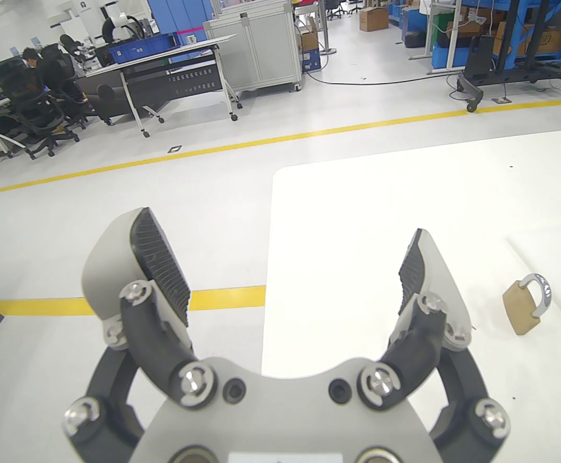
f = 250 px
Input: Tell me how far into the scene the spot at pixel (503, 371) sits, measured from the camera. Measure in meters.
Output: 0.221m
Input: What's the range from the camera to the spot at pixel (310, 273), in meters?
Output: 0.339m
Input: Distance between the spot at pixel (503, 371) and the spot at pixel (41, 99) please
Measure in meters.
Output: 4.640m
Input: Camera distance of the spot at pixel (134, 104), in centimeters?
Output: 291.3cm
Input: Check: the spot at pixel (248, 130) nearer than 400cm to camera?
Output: Yes
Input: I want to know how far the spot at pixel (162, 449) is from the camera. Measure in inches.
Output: 2.1in
